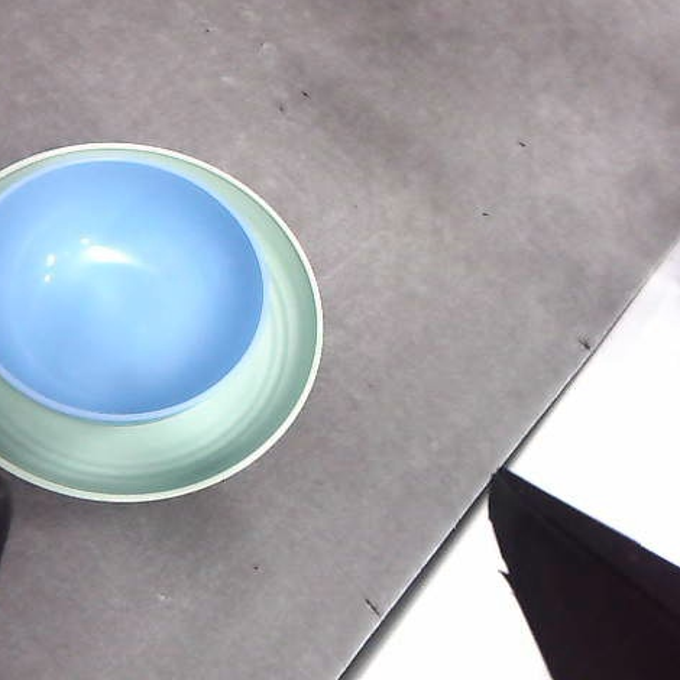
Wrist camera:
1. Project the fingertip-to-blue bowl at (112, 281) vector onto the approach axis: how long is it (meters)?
0.235 meters
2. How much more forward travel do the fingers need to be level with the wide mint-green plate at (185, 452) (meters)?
0.159 meters
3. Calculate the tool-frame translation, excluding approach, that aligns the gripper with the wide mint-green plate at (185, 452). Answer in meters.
0.032 meters to the left, then 0.086 meters down
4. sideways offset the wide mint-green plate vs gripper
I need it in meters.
0.032 meters to the left
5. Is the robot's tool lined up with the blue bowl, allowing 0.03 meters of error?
No
